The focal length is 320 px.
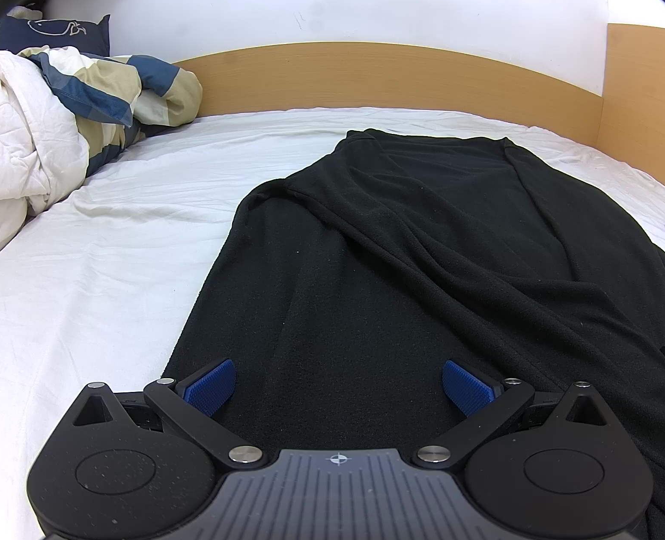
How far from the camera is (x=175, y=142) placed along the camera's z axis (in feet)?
2.194

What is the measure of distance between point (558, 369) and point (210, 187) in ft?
1.335

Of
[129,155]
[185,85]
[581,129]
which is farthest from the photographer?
[581,129]

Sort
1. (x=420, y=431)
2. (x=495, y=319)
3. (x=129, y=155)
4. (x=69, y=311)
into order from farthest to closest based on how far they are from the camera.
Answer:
(x=129, y=155)
(x=69, y=311)
(x=495, y=319)
(x=420, y=431)

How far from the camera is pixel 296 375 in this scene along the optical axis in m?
0.149

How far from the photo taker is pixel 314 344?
0.549ft

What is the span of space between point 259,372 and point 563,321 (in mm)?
182

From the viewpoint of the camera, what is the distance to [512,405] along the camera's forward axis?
7.4 cm

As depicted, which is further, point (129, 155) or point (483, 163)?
point (129, 155)

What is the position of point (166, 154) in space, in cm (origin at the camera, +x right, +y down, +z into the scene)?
(-32.8, -23.1, 54.4)

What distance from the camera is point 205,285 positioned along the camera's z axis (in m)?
0.210

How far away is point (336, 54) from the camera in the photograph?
0.810 m

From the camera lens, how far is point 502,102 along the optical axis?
84.5cm

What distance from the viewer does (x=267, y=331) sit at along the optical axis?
17.8 cm

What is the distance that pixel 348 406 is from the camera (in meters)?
0.136

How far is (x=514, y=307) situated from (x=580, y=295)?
0.215 feet

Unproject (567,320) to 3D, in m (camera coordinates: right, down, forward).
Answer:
(0.149, 0.031, 0.161)

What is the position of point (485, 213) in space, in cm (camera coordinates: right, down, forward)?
(15.4, -5.8, 29.4)

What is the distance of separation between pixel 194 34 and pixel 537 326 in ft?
3.874

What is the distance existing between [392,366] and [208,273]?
144mm

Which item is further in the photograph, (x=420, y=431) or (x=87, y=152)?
(x=87, y=152)

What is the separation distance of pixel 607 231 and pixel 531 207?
3.87 inches

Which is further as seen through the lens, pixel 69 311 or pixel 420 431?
pixel 69 311
